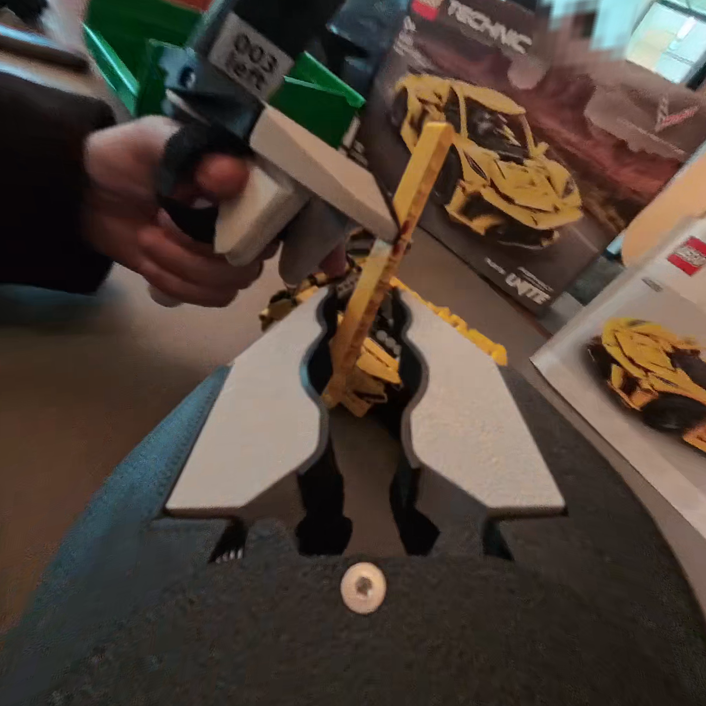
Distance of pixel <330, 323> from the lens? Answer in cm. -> approximately 12.3 cm
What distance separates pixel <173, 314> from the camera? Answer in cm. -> approximately 27.6 cm
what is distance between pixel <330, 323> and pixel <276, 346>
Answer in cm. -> approximately 2.5 cm
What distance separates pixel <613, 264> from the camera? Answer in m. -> approximately 0.494 m
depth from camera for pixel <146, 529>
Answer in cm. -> approximately 6.4 cm
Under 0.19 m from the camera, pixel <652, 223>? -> no
